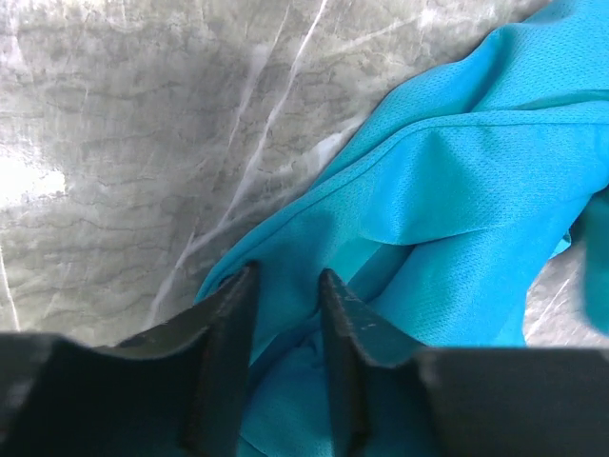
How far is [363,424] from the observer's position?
0.201ft

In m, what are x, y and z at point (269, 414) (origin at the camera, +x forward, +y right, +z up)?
(0.143, -0.013, -0.071)

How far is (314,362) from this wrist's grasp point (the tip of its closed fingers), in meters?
0.040

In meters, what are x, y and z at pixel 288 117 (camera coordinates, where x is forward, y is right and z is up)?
(0.138, -0.005, 0.042)

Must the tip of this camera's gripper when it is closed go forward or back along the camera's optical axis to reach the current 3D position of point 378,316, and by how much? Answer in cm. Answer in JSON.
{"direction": "back", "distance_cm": 5.5}

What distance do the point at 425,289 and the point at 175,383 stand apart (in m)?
0.112

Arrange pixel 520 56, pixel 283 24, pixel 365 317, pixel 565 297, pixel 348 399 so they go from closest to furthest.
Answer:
pixel 348 399, pixel 365 317, pixel 283 24, pixel 520 56, pixel 565 297

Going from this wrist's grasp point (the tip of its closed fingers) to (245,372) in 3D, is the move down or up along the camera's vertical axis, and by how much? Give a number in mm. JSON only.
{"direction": "down", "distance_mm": 32}

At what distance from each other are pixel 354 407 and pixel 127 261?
0.336 feet

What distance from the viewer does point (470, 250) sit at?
14.6cm

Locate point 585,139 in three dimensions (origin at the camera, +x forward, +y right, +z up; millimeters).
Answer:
(148, 114, 37)

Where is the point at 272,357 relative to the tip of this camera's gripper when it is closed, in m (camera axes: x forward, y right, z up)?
(0.014, -0.008, -0.038)

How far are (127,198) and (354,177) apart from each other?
0.080m

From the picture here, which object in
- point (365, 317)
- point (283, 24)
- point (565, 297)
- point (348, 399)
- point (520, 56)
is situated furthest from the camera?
point (565, 297)

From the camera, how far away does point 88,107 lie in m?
0.109

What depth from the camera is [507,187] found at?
0.461ft

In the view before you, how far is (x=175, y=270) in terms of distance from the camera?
142 millimetres

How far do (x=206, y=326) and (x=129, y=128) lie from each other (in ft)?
0.230

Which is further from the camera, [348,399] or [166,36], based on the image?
[166,36]

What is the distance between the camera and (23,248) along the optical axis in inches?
4.56

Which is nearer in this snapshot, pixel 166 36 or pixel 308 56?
pixel 166 36

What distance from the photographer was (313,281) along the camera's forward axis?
0.479 ft

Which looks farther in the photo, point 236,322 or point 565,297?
point 565,297

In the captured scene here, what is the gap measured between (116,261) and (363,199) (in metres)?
0.092

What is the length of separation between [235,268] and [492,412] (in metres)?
0.116

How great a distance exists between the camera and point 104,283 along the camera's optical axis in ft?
0.431

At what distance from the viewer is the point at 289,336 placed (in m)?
0.164
